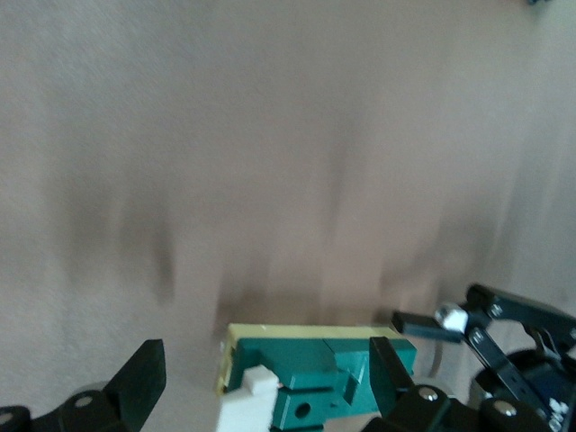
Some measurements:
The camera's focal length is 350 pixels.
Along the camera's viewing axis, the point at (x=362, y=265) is 223 mm out.
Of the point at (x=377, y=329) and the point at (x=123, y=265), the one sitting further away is the point at (x=377, y=329).
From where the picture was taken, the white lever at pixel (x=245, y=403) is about 160 mm away.
